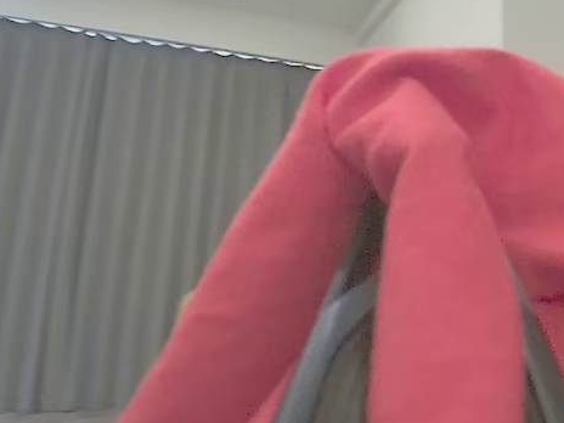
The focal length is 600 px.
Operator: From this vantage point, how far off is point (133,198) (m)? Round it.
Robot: 3.6 m.
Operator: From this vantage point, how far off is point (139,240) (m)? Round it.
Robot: 3.6 m.
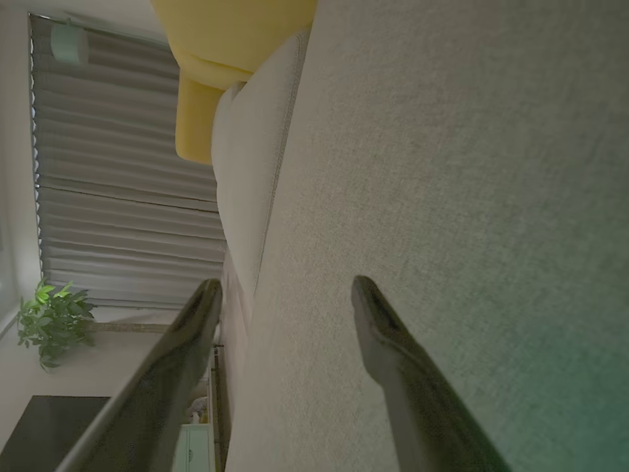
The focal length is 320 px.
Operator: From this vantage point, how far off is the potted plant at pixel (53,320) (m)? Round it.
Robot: 2.7 m.
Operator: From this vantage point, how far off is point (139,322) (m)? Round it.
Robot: 3.2 m.
